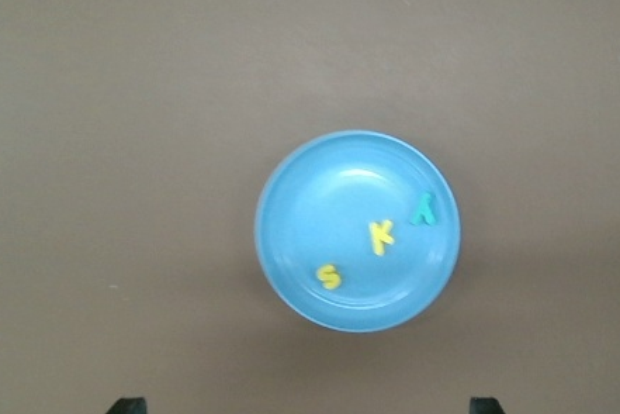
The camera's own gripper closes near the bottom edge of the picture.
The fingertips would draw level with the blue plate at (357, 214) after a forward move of 0.385 metres.
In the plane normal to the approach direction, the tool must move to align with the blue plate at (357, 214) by 0.023 metres right and 0.017 metres up.
